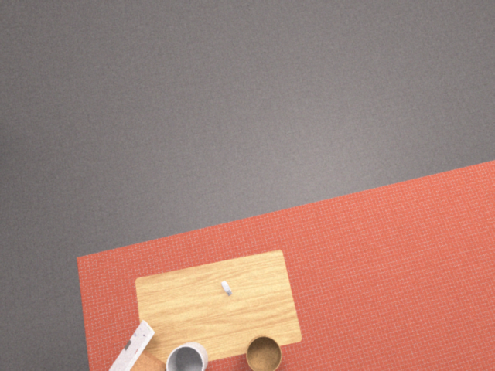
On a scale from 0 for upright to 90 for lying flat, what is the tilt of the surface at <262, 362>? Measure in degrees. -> ~90°.
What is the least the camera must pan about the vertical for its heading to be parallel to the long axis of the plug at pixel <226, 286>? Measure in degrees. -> ~34°.
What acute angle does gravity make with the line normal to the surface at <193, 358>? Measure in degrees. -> ~0°.
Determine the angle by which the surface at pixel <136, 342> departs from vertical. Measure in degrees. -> ~35°.
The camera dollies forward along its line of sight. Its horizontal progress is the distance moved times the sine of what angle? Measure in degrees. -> ~18°.
